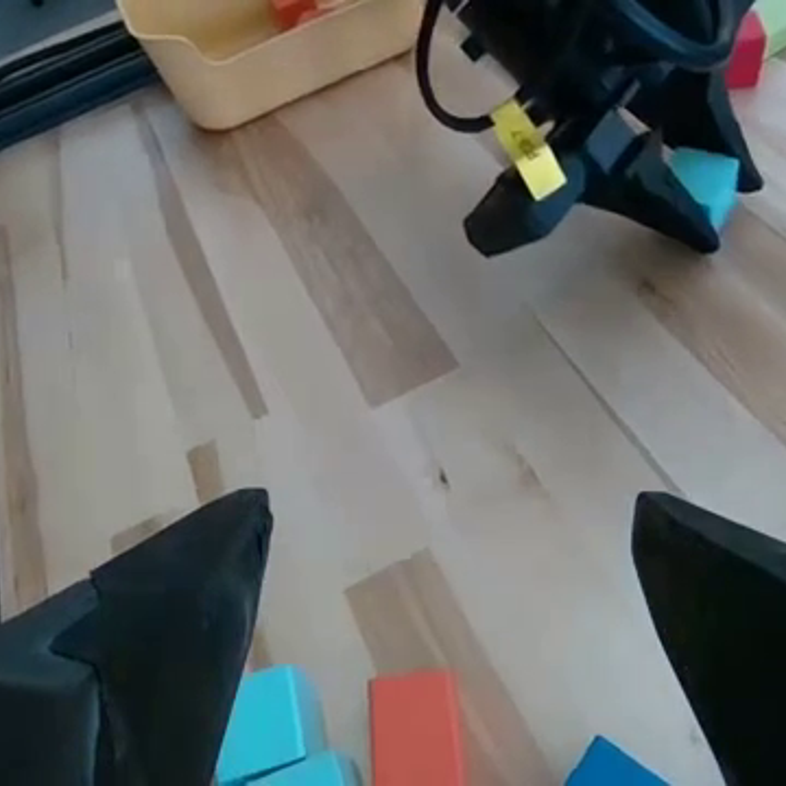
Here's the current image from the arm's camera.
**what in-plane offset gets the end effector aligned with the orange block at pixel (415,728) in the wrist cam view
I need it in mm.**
Go 1mm left and 123mm down.

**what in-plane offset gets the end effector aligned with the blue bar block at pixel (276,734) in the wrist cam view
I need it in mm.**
Go 45mm left and 121mm down.

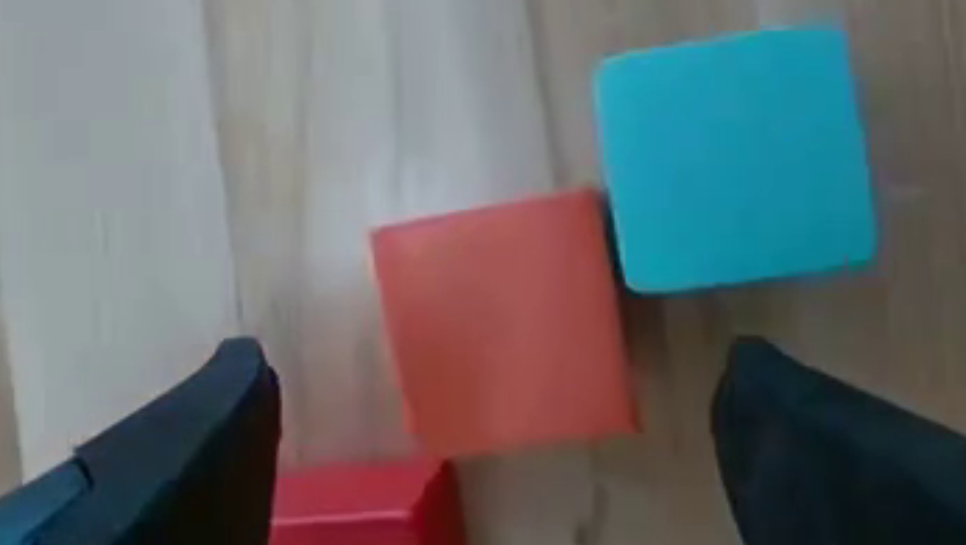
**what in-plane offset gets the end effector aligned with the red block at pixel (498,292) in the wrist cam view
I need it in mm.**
Go 1mm right and 7mm up.

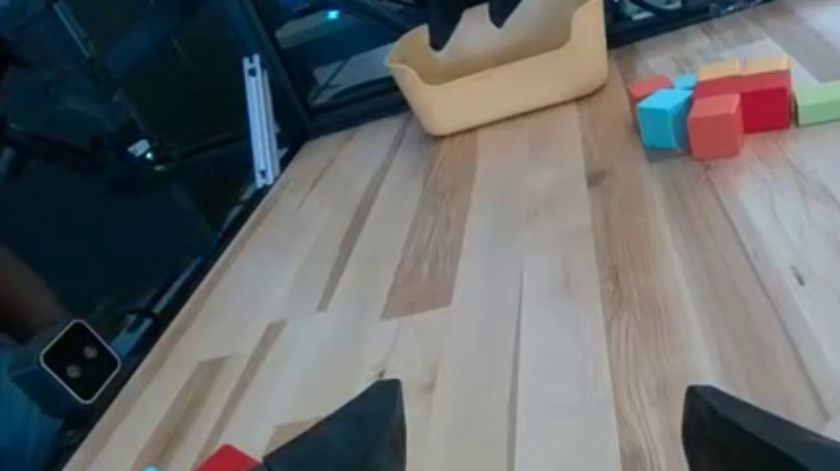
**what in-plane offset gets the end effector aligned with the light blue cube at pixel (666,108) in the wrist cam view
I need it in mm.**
Go 110mm right and 26mm up.

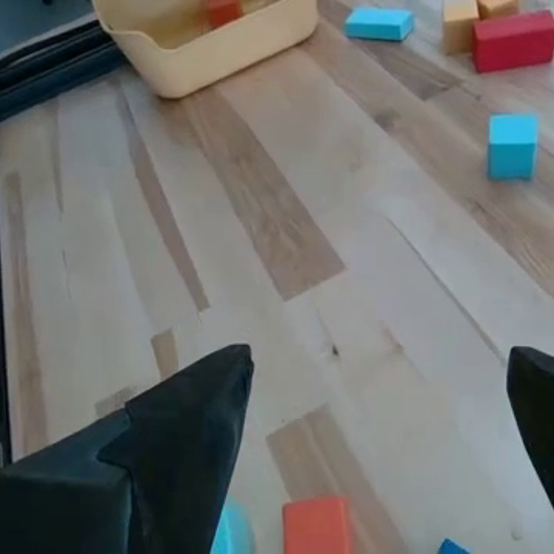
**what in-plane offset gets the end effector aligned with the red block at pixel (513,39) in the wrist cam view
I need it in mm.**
Go 133mm right and 97mm up.

